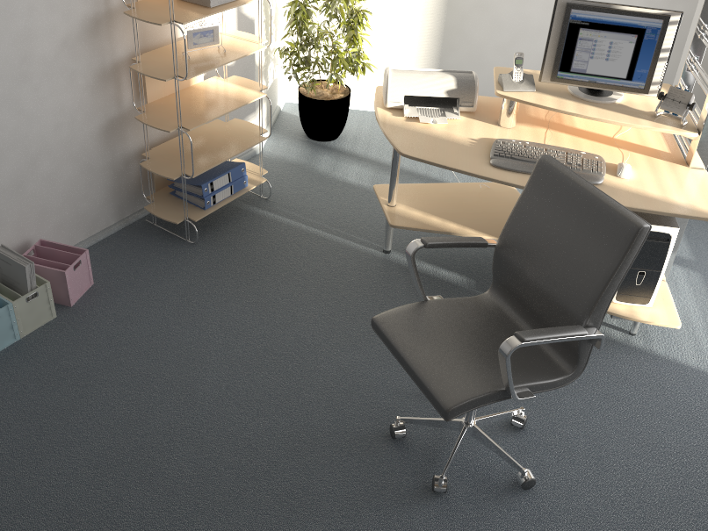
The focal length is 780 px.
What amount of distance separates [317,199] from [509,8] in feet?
5.88

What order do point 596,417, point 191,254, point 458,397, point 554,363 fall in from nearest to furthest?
point 458,397 < point 554,363 < point 596,417 < point 191,254

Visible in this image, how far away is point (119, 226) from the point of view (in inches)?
157

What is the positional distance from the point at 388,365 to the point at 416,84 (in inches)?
51.1

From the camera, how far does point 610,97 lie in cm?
346

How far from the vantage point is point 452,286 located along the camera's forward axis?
376 cm

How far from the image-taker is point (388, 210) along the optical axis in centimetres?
376

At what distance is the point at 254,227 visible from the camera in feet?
13.4

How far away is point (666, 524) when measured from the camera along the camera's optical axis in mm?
2721

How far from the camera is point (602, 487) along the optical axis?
9.29 ft

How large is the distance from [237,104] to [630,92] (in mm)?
1831

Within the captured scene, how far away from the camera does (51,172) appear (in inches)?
138

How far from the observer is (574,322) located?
2.49 metres

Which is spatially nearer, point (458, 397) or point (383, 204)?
point (458, 397)

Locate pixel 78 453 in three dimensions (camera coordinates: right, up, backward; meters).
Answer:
(-0.99, -0.67, -2.81)

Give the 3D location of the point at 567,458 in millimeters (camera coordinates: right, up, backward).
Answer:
(793, -719, -2932)

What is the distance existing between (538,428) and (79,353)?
1878 millimetres

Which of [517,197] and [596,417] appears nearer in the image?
[596,417]

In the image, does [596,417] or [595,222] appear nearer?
[595,222]

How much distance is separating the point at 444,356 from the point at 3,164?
81.2 inches

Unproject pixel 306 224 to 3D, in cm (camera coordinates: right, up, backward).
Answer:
(-25, 22, -413)

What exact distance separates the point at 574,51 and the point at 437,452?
5.92 ft

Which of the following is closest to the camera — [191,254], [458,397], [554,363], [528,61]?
[458,397]
